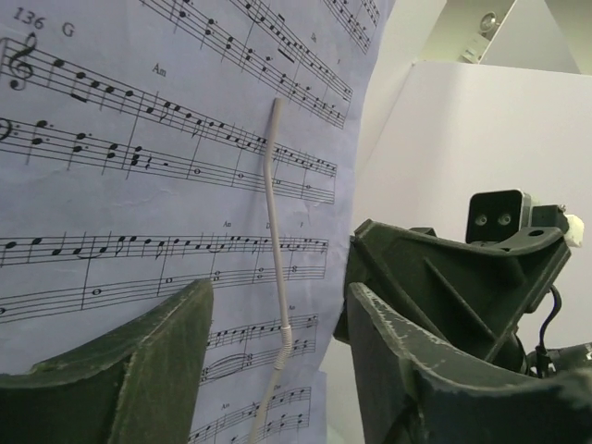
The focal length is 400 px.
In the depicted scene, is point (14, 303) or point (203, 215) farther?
point (203, 215)

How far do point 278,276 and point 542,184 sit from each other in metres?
0.610

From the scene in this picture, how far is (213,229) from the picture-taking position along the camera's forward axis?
0.466 ft

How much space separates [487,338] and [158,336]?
151 millimetres

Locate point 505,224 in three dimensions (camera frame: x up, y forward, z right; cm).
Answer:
(-0.2, 27.0, 14.3)

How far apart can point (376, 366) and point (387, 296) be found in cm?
8.2

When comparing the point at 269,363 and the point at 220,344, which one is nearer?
the point at 220,344

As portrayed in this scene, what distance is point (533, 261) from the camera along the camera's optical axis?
0.673ft

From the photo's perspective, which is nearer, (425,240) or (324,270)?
(425,240)

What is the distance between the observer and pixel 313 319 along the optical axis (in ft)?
0.687

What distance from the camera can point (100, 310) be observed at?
11.1cm

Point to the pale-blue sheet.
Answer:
(87, 185)

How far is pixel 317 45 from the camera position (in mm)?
162

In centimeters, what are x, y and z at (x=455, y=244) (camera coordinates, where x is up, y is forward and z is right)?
(-1.1, 18.7, 7.5)

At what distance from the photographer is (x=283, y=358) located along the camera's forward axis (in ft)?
0.636

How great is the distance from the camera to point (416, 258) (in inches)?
6.87

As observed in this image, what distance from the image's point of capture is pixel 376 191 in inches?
32.33

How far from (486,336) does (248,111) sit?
14.4cm
